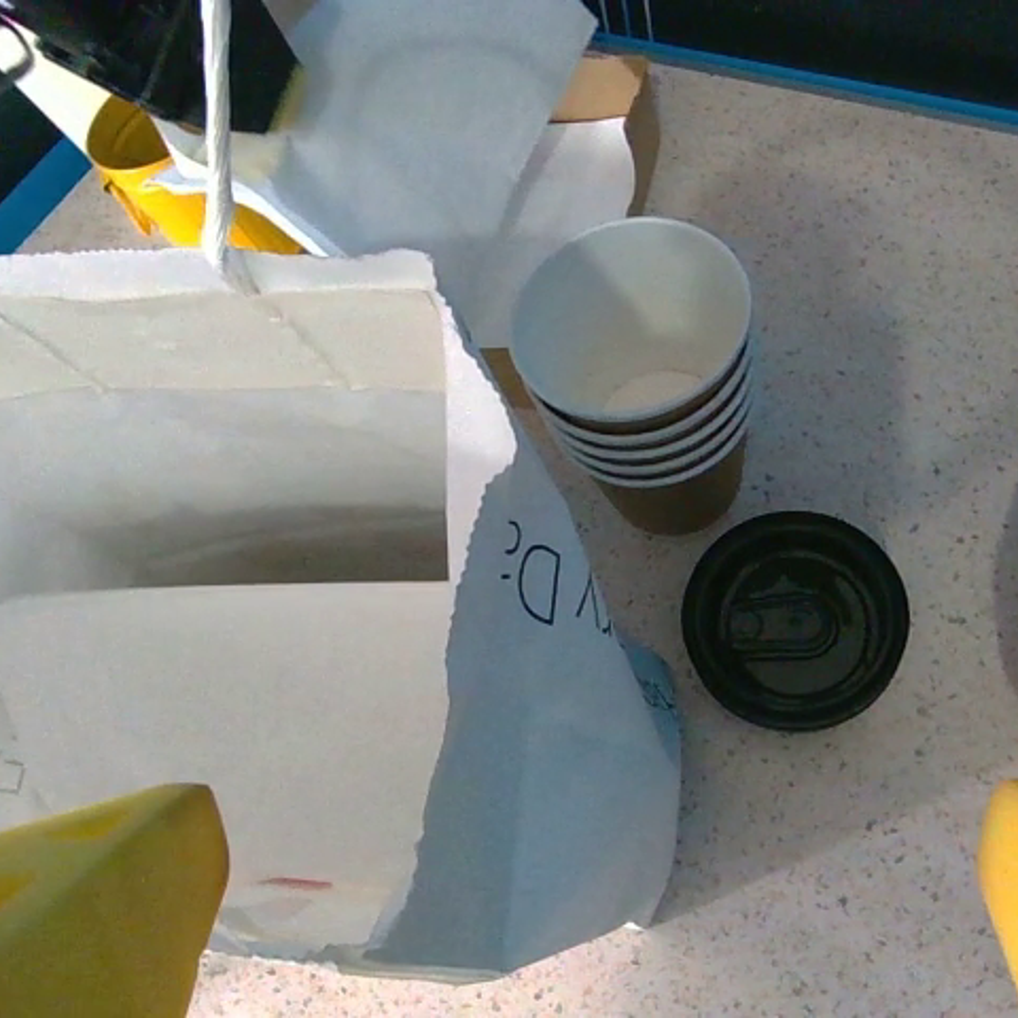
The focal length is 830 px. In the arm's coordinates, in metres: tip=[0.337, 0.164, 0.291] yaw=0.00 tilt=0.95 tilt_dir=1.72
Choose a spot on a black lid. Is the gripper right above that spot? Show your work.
Black lid: pixel (798, 603)
Where the gripper would land: (736, 907)
Error right in the picture ≈ 0.037 m
Error up in the picture ≈ 0.117 m
Picture right, in the arm's axes = (cos(yaw), sin(yaw)) = (cos(0.00), sin(0.00)) = (1.000, 0.000)
Picture up, in the arm's axes = (-sin(yaw), cos(yaw)) = (0.000, 1.000)
Move = error right × picture right + error up × picture up = 0.037 × (1.000, 0.000) + 0.117 × (0.000, 1.000) = (0.037, 0.117) m
New position = tip + move = (0.337, 0.164) + (0.037, 0.117) = (0.374, 0.281) m
Length of the move = √(0.037² + 0.117²) = 0.123 m
Lined up (within 0.02 m)? 0.123 ≥ 0.02, so no
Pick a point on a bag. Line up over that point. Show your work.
Bag: pixel (240, 535)
Where the gripper would land: (736, 907)
Error right in the picture ≈ -0.178 m
Error up in the picture ≈ 0.133 m
Picture right, in the arm's axes = (cos(yaw), sin(yaw)) = (cos(0.00), sin(0.00)) = (1.000, 0.000)
Picture up, in the arm's axes = (-sin(yaw), cos(yaw)) = (0.000, 1.000)
Move = error right × picture right + error up × picture up = -0.178 × (1.000, 0.000) + 0.133 × (0.000, 1.000) = (-0.178, 0.133) m
New position = tip + move = (0.337, 0.164) + (-0.178, 0.133) = (0.159, 0.297) m
Length of the move = √((-0.178)² + 0.133²) = 0.222 m
Already lined up (within 0.02 m)? 0.222 ≥ 0.02, so no
